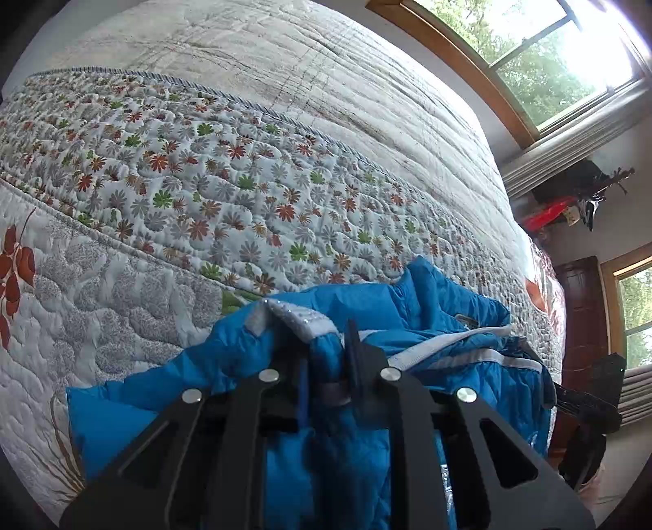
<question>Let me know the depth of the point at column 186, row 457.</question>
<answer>0.04m</answer>
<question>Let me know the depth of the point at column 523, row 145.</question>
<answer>1.19m</answer>
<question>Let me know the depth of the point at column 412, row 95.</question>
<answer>0.38m</answer>
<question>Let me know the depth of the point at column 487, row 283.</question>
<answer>0.28m</answer>
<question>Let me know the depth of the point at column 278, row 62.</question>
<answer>0.22m</answer>
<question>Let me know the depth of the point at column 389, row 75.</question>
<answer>0.36m</answer>
